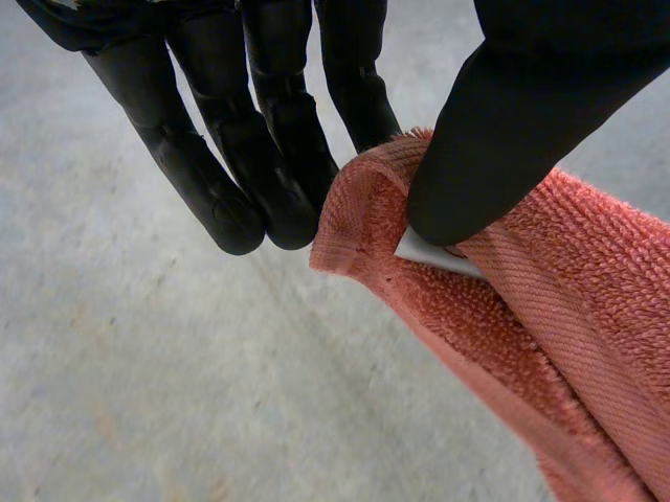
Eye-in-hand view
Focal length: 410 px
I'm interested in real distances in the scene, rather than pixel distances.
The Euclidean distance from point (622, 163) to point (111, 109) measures 1249 millimetres.
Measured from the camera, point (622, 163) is 1070 millimetres away.
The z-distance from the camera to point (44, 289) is 706 millimetres.
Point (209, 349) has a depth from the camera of 720 millimetres.
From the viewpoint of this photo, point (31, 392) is 641 millimetres away.
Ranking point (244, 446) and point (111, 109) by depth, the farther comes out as point (111, 109).
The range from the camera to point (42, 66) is 876 millimetres.
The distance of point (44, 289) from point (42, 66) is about 512 millimetres.
